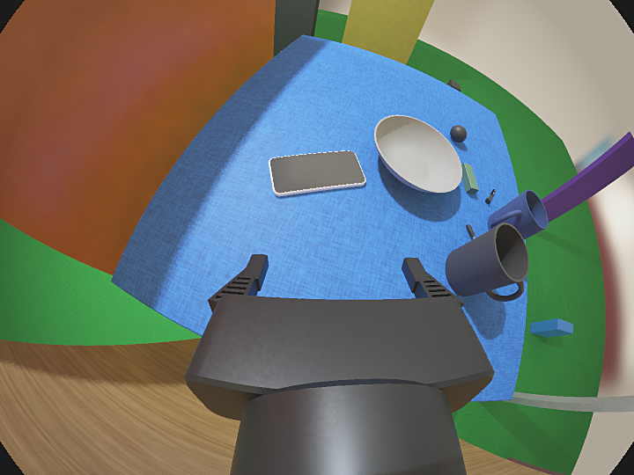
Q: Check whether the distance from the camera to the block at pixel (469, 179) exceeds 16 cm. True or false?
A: True.
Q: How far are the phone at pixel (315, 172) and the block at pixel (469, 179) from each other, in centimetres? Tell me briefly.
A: Around 31.3 cm, point to point.
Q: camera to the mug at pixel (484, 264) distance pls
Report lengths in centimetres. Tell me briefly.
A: Somewhere near 25.0 cm.
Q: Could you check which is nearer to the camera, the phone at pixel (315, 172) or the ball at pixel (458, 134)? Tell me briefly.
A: That's the phone.
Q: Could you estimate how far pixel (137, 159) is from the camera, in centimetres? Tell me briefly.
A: I'd estimate 35.5 cm.
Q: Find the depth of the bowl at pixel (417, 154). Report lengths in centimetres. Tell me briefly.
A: 41.5 cm or so.
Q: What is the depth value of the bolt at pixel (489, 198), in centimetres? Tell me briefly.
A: I'd say 39.7 cm.
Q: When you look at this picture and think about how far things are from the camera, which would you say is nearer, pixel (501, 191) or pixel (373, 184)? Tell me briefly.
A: Pretty sure it's pixel (373, 184).
